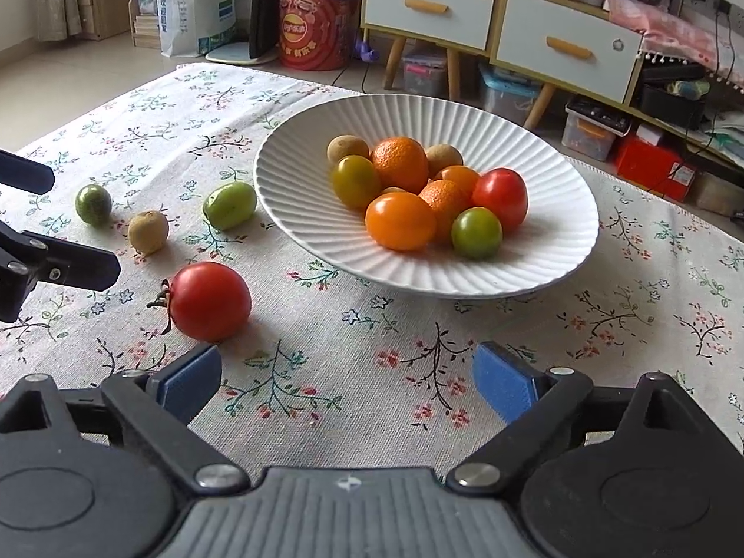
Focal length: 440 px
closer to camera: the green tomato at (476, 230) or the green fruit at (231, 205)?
green tomato

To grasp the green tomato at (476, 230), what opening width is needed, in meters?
0.027

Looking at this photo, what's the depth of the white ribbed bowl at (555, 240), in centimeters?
22.6

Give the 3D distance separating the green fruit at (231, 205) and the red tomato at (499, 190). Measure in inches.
6.1

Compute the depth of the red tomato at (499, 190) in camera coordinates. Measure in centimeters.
23.1

